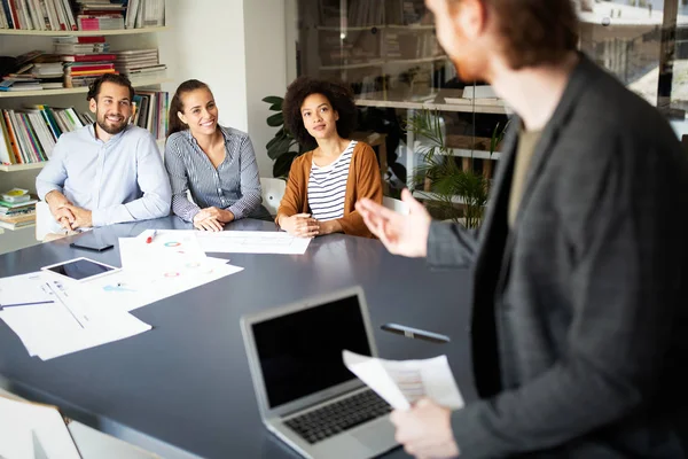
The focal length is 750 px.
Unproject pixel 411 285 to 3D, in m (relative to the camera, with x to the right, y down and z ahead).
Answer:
(0.20, 0.17, 2.24)

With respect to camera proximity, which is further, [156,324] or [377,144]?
[377,144]

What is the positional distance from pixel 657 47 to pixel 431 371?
10.9ft

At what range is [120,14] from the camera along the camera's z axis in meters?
4.65

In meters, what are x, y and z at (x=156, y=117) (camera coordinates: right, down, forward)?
(-1.23, -0.73, 4.91)

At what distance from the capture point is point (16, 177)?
4.58 m

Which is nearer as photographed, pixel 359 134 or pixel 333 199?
pixel 333 199

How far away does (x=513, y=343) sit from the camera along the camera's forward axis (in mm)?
1127

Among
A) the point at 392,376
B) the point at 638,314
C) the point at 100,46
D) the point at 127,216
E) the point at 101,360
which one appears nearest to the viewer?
the point at 638,314

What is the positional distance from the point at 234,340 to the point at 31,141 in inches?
116

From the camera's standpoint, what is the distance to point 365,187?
3.31 m

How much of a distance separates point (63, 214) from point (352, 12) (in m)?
2.66

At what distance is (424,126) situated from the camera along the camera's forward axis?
4.88 m

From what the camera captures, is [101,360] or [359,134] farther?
[359,134]

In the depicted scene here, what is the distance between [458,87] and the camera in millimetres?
4871

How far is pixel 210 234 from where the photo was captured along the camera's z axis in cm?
293

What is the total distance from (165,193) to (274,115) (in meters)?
1.61

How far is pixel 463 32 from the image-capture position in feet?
3.45

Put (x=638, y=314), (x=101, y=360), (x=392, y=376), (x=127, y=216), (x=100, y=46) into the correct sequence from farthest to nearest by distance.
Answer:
(x=100, y=46), (x=127, y=216), (x=101, y=360), (x=392, y=376), (x=638, y=314)

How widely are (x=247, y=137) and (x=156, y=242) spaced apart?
103 centimetres

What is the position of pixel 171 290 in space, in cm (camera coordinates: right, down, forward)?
(-52, 19, 227)

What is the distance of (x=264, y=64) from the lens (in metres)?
4.93

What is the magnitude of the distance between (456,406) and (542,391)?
0.47 meters
